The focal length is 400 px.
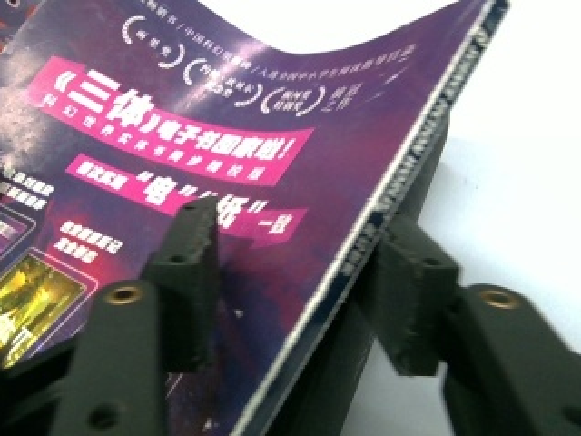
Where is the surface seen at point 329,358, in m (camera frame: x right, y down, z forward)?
(0.010, 0.037, 0.106)

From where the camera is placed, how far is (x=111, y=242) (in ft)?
0.431

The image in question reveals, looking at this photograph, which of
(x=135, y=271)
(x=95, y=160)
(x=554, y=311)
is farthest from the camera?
(x=95, y=160)

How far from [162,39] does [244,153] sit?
8.1 cm

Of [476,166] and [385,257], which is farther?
[476,166]

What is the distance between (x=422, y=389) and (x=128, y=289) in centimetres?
10.4

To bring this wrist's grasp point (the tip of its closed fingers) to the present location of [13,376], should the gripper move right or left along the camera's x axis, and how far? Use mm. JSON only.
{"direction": "left", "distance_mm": 41}

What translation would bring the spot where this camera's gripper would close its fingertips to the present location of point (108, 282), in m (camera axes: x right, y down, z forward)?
(-0.054, 0.013, 0.003)

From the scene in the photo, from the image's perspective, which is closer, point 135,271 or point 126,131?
point 135,271

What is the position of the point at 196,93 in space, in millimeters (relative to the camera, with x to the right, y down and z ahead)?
(-41, -55, 171)

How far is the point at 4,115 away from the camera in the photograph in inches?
6.43

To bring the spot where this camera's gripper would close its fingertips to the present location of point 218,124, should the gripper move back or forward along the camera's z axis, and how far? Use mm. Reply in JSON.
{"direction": "forward", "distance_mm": 46}

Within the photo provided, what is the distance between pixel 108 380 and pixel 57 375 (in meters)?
0.021

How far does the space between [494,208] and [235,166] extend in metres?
0.103

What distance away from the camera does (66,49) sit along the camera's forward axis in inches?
6.87

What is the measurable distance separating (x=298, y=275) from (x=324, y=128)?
63mm

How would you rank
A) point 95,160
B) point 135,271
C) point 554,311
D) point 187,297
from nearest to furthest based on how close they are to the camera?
point 187,297 → point 135,271 → point 554,311 → point 95,160

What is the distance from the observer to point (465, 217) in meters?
0.163

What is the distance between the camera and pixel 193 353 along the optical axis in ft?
0.245

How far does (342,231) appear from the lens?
84 millimetres

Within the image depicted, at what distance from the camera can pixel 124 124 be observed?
16.5 centimetres

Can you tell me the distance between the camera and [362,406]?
5.15 inches

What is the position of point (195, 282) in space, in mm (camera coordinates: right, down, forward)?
(-17, 12, 70)

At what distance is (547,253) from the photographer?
14.8 centimetres

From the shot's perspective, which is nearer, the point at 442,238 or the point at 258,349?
the point at 258,349

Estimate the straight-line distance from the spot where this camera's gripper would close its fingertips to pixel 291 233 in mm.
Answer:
3
